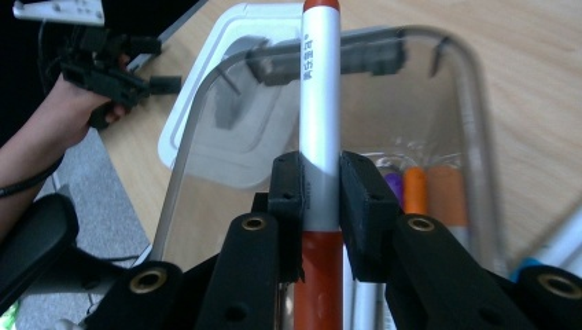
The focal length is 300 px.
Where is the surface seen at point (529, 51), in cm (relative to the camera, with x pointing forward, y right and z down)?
(26.1, 21.0, -9.9)

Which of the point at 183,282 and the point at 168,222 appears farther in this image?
the point at 168,222

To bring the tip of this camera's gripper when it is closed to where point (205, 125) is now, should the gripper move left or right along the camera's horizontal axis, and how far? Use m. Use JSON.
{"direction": "left", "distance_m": 0.066}

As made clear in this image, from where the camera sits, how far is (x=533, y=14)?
0.891 feet

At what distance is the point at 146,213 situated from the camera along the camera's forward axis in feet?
1.129

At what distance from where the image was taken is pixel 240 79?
0.672 ft

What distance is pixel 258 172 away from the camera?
300 mm

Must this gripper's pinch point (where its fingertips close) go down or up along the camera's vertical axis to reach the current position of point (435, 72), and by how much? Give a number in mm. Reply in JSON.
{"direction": "up", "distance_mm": 58}

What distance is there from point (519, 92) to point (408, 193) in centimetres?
13.2

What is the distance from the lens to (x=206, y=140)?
203 millimetres

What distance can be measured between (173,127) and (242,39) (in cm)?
14.2

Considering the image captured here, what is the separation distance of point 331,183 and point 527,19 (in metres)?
0.302

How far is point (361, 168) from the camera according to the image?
0.091 m

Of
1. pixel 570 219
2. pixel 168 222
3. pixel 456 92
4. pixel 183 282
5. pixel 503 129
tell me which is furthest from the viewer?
pixel 503 129

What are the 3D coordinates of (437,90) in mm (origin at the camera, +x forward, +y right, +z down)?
(174, 86, -44)

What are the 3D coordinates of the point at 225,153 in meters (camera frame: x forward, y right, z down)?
(0.322, -0.070, -0.012)

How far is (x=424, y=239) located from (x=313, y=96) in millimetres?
58

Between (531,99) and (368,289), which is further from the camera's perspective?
(531,99)

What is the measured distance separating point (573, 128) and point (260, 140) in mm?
264

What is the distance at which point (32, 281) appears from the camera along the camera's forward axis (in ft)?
1.245

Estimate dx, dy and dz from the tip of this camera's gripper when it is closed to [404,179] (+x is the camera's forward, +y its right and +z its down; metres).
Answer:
(0.130, 0.084, 0.006)

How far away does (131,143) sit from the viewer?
0.396 m

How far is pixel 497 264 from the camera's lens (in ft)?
0.365

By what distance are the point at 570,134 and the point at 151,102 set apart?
1.480ft

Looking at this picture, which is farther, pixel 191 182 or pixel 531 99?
pixel 531 99

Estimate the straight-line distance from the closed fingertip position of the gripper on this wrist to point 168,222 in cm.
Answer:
10.2

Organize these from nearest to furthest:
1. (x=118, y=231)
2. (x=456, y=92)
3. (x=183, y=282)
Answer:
(x=183, y=282) → (x=456, y=92) → (x=118, y=231)
